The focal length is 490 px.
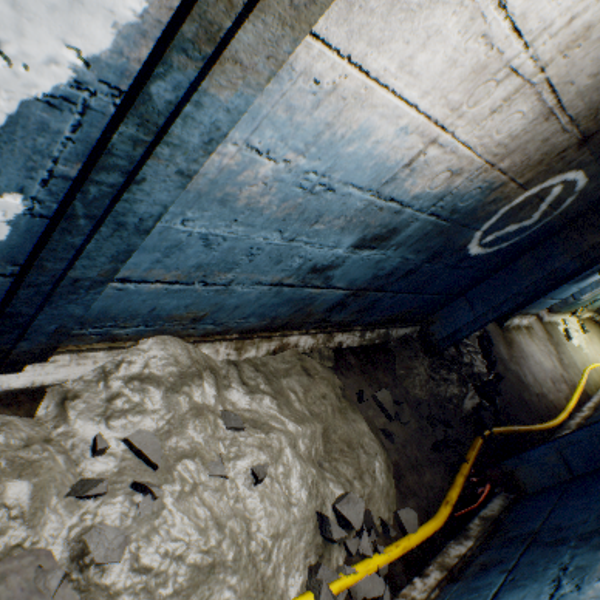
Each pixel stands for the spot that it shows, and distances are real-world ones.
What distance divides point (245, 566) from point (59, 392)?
1040 mm

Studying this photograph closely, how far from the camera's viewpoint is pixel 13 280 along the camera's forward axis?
1.48m

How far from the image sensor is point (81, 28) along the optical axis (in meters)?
0.97

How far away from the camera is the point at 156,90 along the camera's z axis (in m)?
1.10

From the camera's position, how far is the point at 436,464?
362 cm

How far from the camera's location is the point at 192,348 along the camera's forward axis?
95.4 inches

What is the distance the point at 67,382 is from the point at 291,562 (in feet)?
4.16

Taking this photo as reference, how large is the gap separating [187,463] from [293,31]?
166 centimetres

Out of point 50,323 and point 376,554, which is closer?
point 50,323

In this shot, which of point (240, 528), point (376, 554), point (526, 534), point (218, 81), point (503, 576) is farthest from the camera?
point (526, 534)

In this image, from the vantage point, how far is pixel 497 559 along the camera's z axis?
262 centimetres

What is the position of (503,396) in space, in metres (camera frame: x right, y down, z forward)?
(2.30, 1.11, 5.38)

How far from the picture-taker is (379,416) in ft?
11.3

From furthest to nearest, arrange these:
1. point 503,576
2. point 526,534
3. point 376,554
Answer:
point 526,534
point 376,554
point 503,576

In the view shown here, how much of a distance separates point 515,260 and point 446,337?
86cm

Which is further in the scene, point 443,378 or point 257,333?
point 443,378

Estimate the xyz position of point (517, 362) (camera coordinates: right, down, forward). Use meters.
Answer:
(2.90, 0.86, 6.41)

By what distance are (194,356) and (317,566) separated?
3.83 feet

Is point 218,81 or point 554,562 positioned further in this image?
point 554,562

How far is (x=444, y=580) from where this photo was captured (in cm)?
264

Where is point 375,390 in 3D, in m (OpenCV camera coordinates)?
(0.57, 0.69, 3.62)

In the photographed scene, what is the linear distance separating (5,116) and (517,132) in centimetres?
180

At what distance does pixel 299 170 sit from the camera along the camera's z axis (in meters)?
1.63
